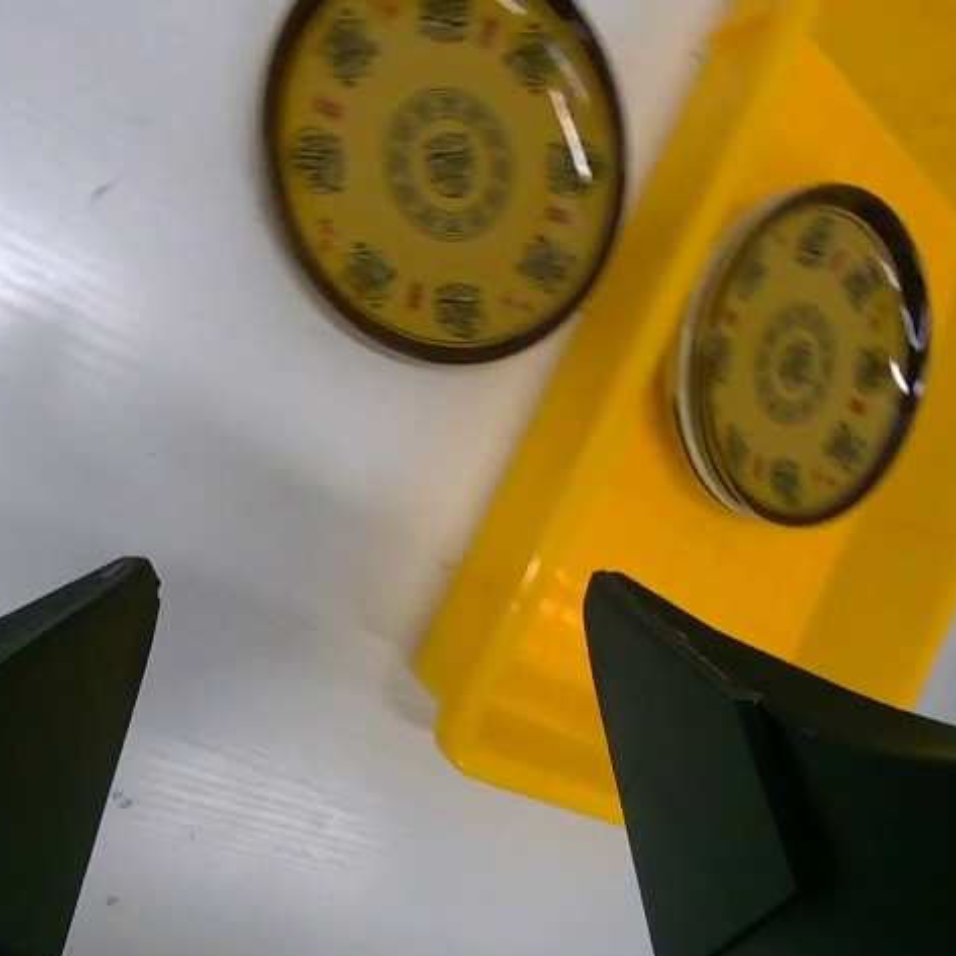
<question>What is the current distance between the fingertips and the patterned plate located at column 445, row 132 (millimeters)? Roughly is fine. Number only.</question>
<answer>211</answer>
